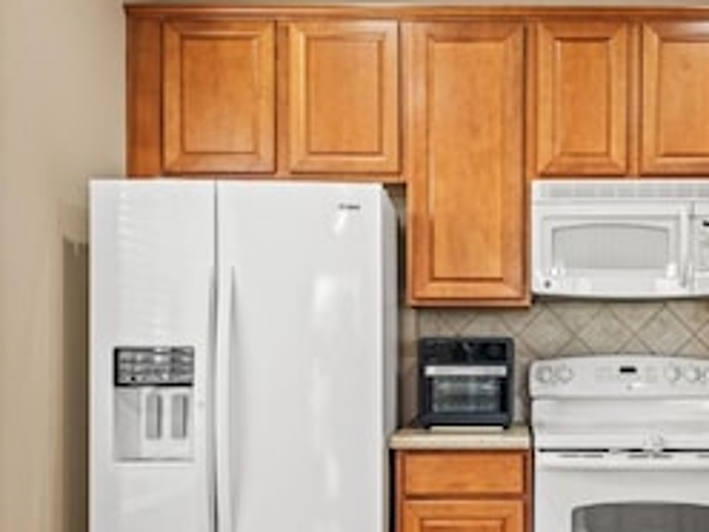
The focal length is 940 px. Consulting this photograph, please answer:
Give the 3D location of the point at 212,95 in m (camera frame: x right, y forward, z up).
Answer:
(-0.48, 3.59, 0.60)

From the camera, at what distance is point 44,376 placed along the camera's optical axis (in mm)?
2899

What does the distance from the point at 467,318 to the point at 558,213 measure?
0.59 metres

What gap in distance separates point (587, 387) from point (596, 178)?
786 mm

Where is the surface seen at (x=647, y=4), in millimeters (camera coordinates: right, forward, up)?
(1140, 3582, 1014)

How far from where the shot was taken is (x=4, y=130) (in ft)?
9.06

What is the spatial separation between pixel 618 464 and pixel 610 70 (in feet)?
4.67

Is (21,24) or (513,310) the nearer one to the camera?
(21,24)

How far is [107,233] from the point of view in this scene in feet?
9.78

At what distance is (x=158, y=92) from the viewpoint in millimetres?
3602

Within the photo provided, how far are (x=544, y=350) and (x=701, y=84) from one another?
115cm

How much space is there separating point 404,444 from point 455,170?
1015 mm

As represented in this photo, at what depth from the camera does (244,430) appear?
9.51ft

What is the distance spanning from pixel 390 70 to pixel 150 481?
1640mm

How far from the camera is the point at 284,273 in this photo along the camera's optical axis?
9.64ft

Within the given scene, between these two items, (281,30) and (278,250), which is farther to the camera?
(281,30)

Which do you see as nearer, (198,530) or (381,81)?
(198,530)

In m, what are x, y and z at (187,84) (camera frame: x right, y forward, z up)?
(-0.57, 3.60, 0.64)

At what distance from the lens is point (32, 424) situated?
2.83m

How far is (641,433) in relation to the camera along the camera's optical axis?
3.03 m

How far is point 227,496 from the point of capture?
2.87 metres
